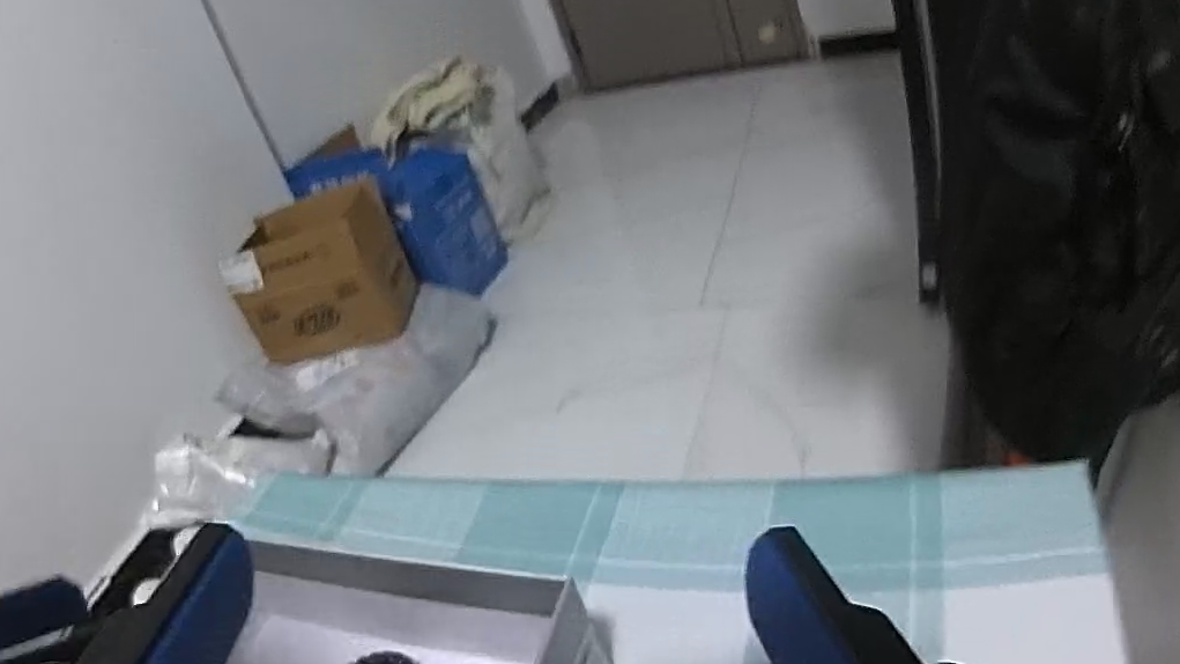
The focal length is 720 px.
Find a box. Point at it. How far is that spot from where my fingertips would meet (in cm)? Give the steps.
Where the fingertips would meet: at (508, 535), depth ≈ 12.9 cm
Box: at (320, 279), depth ≈ 111.7 cm
Forward = object depth − fingertip depth = 111.7 − 12.9 = 98.8 cm
Right of the fingertips ≈ -29.3 cm
Down from the fingertips ≈ -13.1 cm
Distance = √(forward² + right² + down²) = √(98.8² + (-29.3)² + (-13.1)²) = 103.9 cm
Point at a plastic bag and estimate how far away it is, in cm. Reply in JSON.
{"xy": [371, 399], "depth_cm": 107.7}
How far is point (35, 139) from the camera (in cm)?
88.6
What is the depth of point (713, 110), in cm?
195.8
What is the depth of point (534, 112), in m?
2.372
